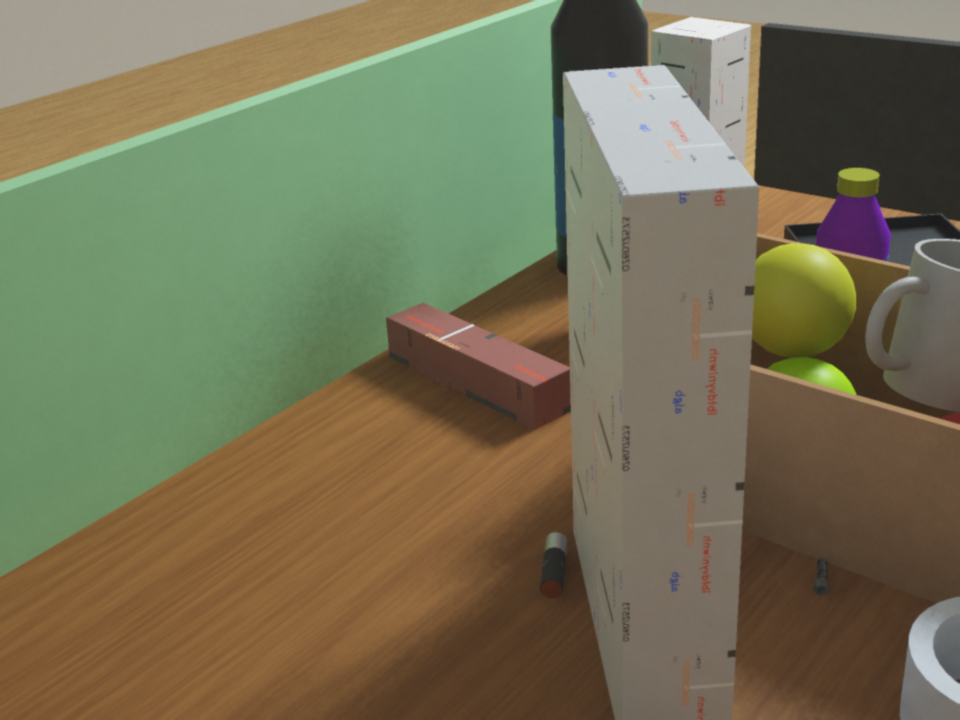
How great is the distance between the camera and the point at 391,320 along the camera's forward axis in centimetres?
105.4

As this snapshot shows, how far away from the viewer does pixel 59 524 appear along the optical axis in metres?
0.94

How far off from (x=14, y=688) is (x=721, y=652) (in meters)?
0.41

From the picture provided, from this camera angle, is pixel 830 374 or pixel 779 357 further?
pixel 779 357

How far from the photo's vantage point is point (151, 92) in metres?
5.30

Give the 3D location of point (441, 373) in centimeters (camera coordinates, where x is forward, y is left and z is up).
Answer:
(102.4, 3.1, -1.1)

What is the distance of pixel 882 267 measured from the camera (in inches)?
35.55

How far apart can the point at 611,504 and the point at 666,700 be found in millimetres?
107

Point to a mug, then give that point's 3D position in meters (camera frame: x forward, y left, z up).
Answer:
(923, 327), at (0.785, -0.278, 0.020)

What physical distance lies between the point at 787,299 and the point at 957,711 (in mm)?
320

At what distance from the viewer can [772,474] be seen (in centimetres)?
79.2

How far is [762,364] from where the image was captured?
1004 millimetres

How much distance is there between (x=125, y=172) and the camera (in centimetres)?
91.0

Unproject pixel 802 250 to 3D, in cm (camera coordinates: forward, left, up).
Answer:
(86.3, -22.2, 7.5)

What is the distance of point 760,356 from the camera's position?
3.287ft

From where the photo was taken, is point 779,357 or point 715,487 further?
point 779,357

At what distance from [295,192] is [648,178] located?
0.57 meters

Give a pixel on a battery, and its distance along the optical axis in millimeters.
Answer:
[553, 565], 780 millimeters
